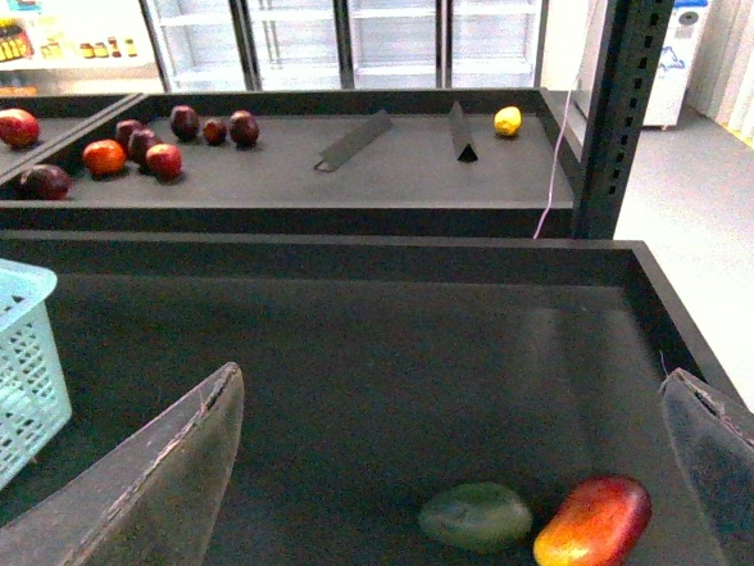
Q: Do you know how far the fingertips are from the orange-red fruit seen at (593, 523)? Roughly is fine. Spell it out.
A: Forty-three centimetres.
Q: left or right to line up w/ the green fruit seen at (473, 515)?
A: Right.
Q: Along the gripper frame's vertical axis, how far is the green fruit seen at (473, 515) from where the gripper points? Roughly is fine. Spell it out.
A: Thirty-five centimetres down.
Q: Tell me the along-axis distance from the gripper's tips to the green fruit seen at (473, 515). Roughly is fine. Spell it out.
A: Twenty-one centimetres.
